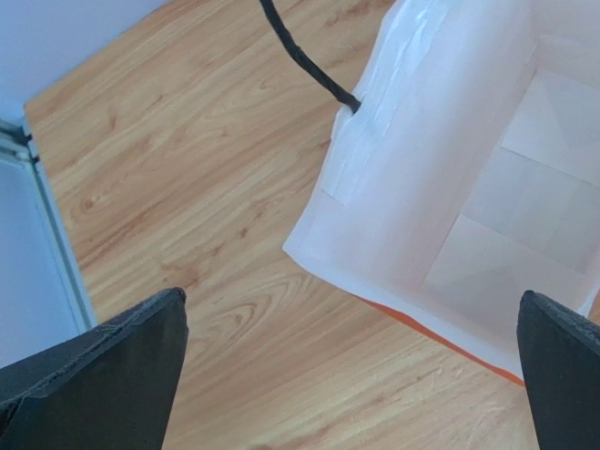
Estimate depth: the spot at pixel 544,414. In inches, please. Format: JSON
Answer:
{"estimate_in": 4.8}
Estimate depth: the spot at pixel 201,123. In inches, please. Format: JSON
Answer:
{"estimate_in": 23.3}
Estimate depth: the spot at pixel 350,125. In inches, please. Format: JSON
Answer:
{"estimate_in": 9.7}
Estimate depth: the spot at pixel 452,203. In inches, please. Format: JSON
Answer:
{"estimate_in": 17.1}
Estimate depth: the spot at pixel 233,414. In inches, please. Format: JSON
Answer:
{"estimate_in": 20.7}
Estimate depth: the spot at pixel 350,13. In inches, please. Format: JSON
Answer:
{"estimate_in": 21.6}
